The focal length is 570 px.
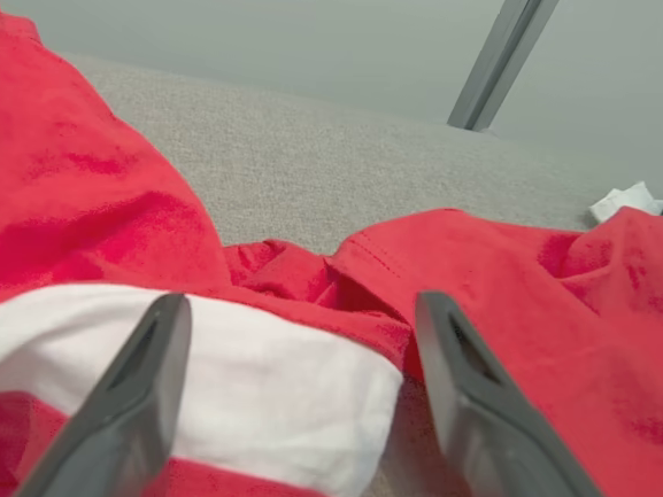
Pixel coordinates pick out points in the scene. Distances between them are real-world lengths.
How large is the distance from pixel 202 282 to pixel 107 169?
1.83 inches

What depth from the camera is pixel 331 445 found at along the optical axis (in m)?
0.118

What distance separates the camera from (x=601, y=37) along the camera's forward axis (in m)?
0.680

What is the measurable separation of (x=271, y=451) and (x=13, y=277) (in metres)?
0.078

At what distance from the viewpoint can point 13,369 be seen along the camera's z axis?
10.0 centimetres

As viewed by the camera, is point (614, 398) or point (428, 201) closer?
point (614, 398)

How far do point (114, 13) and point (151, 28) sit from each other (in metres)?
0.039

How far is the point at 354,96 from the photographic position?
0.678 metres

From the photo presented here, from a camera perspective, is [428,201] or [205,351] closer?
[205,351]

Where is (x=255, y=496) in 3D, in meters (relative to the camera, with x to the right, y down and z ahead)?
(-0.014, 0.045, 0.103)

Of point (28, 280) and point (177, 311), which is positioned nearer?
point (177, 311)

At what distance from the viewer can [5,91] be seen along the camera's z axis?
0.153 metres

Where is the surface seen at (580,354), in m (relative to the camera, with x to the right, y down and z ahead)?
(0.077, 0.033, 0.180)

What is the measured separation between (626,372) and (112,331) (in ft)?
0.518

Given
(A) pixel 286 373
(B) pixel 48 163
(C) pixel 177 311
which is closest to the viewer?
(C) pixel 177 311

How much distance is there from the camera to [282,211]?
259 millimetres

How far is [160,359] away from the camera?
8.5 cm

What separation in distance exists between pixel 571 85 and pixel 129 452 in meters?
0.766

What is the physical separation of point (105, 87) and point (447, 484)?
0.276 m

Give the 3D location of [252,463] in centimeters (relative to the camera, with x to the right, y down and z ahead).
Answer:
(-1.5, 3.9, 10.4)

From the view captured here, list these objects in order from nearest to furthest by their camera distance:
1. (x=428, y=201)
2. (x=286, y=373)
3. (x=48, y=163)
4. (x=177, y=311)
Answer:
(x=177, y=311) < (x=286, y=373) < (x=48, y=163) < (x=428, y=201)

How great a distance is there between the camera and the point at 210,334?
111mm

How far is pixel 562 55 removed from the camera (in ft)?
2.271
